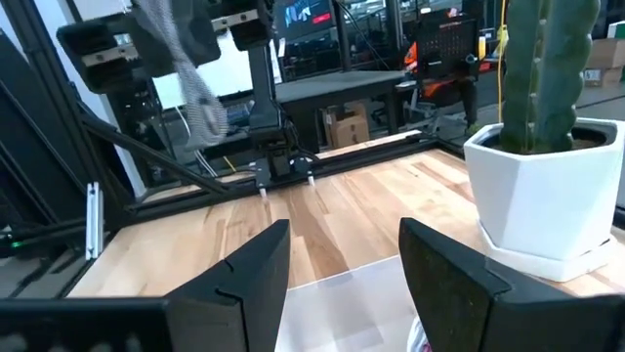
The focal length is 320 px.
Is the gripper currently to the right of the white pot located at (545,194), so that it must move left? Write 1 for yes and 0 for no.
0

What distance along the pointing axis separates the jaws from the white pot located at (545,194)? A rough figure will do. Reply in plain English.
The forward distance from the fingertips along the tool axis to the white pot located at (545,194) is 7in.

